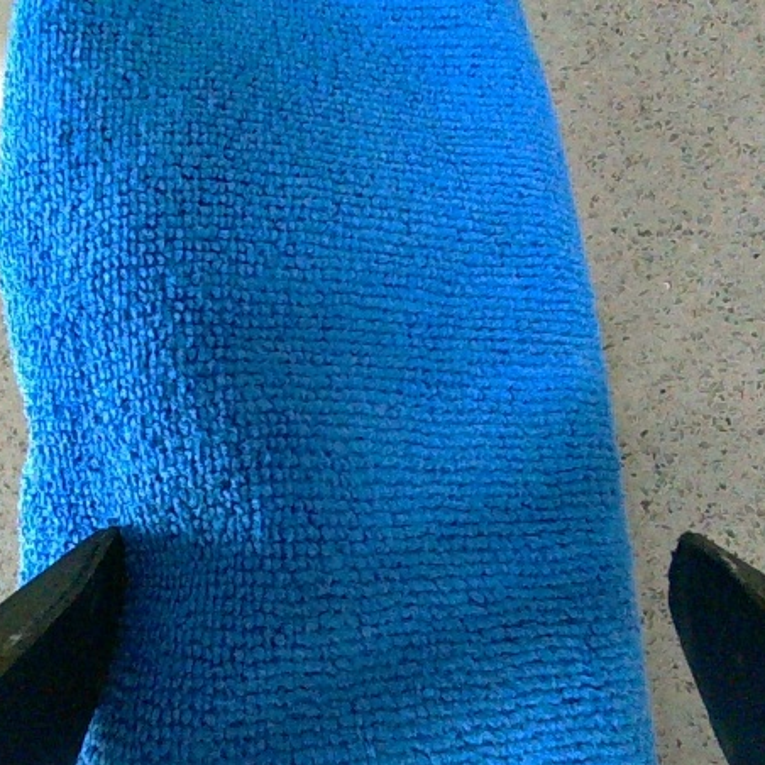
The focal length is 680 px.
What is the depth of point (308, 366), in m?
0.099
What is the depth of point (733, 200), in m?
0.230
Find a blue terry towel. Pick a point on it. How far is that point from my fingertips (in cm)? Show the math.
Where the fingertips would meet: at (386, 557), depth ~ 10.2 cm
Blue terry towel: at (297, 288), depth ~ 10.1 cm
Ahead = object depth - fingertip depth = 10.1 - 10.2 = -0.1 cm
Right of the fingertips ~ -1.3 cm
Down from the fingertips ~ -4.0 cm
Distance = sqrt(ahead**2 + right**2 + down**2) = sqrt((-0.1)**2 + (-1.3)**2 + (-4.0)**2) = 4.2 cm
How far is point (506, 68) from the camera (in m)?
0.129
